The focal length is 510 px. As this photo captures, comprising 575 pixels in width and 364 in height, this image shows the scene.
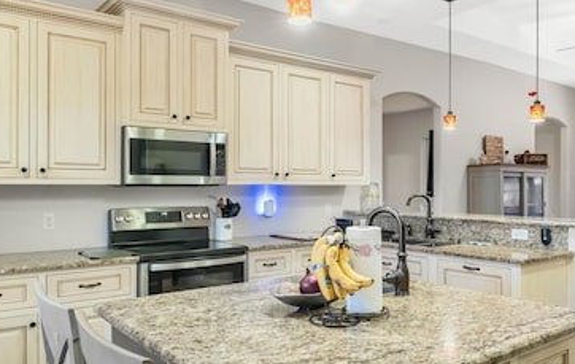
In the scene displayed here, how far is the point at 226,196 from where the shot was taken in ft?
13.8

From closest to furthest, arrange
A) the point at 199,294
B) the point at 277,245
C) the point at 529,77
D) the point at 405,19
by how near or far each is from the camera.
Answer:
1. the point at 199,294
2. the point at 277,245
3. the point at 405,19
4. the point at 529,77

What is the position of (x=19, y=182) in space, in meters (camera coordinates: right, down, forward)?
(-1.54, 0.00, 3.02)

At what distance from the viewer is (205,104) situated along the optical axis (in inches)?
144

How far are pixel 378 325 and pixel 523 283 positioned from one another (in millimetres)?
1847

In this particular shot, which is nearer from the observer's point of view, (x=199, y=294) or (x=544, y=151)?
(x=199, y=294)

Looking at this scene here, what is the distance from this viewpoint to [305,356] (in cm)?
130

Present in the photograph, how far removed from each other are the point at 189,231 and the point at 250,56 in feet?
4.66

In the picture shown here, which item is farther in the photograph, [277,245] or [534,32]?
[534,32]

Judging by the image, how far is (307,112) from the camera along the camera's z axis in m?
4.31

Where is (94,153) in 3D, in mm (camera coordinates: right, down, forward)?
(-1199, -177, 3258)

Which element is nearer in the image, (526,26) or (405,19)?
(405,19)

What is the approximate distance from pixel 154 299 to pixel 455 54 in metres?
4.92

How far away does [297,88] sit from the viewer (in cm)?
426

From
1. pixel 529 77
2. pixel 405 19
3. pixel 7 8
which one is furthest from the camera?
pixel 529 77

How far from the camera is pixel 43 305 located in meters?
1.56

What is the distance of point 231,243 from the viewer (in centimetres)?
381

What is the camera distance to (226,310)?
179cm

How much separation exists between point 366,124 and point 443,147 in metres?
1.55

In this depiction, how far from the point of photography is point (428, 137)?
289 inches

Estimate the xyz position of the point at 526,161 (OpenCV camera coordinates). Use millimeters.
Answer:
(2994, -256, 6303)

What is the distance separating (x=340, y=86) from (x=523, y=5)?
6.91 ft

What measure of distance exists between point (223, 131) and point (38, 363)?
185 cm
